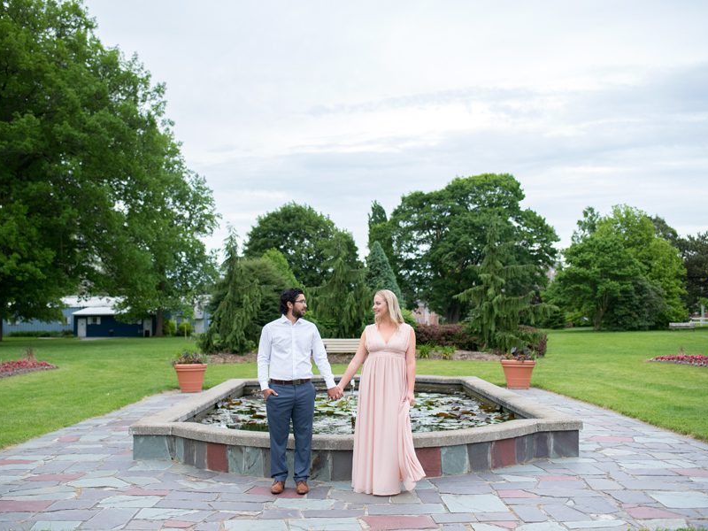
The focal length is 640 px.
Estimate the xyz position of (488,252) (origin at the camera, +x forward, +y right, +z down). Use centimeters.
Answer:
(2209, 463, -44)

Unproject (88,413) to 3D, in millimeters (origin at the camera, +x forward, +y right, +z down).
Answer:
(10566, -4475, 2494)

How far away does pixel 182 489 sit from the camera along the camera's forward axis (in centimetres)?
586

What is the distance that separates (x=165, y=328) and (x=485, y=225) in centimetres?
2865

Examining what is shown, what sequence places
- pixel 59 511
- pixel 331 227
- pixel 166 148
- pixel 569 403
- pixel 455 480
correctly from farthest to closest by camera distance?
pixel 331 227, pixel 166 148, pixel 569 403, pixel 455 480, pixel 59 511

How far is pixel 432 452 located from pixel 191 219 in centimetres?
4227

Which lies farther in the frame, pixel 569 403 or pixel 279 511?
pixel 569 403

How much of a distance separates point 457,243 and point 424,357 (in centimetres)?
2407

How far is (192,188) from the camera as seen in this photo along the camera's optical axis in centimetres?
4678

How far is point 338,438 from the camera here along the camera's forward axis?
6.25 m

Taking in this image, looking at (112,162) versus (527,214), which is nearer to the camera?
(112,162)

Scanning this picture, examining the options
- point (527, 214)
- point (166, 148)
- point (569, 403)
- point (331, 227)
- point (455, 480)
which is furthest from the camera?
point (331, 227)

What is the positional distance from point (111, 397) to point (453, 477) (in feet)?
27.6

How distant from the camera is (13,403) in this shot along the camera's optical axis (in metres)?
11.5

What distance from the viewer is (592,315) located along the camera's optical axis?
168 feet

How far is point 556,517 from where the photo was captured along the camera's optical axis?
16.5 feet

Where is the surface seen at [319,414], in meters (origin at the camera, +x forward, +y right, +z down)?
(9.74, -0.54, 2.29)

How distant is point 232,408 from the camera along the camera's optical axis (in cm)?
1015

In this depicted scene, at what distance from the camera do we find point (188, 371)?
43.0ft

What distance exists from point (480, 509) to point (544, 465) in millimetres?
1900

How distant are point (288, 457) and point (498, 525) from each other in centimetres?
226

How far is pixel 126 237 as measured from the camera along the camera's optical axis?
28.1m

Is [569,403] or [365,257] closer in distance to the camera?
[569,403]
